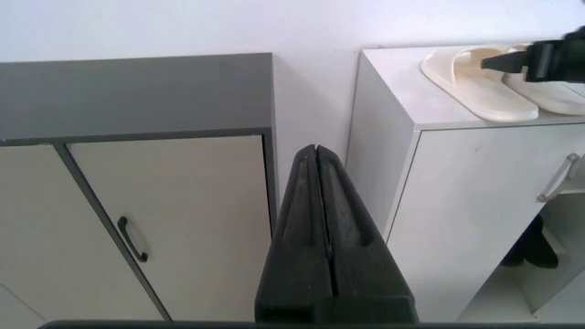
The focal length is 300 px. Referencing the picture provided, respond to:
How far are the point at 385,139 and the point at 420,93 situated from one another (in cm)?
7.6

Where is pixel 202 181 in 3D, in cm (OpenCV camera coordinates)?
(-10.5, 1.6, 36.9)

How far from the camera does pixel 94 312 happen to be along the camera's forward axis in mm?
587

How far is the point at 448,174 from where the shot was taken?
1.262 ft

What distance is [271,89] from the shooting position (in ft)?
1.37

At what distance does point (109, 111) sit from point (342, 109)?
0.41 m

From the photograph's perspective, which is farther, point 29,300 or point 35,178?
point 29,300

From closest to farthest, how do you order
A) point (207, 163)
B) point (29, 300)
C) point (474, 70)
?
point (207, 163), point (474, 70), point (29, 300)

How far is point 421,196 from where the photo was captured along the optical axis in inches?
16.07

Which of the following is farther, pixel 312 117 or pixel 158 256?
pixel 312 117

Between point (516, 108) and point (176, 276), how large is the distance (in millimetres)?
541

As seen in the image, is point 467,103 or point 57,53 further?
point 57,53

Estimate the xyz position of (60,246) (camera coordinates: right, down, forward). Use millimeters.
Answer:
(-336, 114, 449)

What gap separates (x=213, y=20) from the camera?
48.9 cm

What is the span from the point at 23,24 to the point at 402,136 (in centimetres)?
59.0

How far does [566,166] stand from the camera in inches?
15.43

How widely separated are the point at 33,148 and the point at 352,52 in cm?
47.4

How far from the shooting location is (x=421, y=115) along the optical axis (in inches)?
13.62

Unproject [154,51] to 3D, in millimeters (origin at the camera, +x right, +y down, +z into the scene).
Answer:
(-227, -196, 514)

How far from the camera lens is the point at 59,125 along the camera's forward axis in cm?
34.8

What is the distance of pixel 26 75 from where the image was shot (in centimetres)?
46.9

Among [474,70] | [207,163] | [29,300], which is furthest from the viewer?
[29,300]

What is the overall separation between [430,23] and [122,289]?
698 mm
